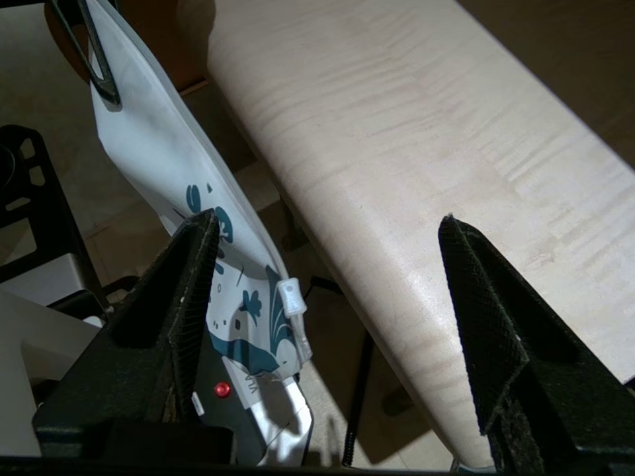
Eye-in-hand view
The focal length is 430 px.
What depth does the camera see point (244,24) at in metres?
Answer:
0.377 m
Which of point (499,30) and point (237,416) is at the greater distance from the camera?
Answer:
point (237,416)
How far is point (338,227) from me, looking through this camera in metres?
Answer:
0.312 m
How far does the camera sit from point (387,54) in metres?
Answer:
0.357 m
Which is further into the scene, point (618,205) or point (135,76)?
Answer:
point (618,205)
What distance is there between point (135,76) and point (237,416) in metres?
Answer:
0.669 m
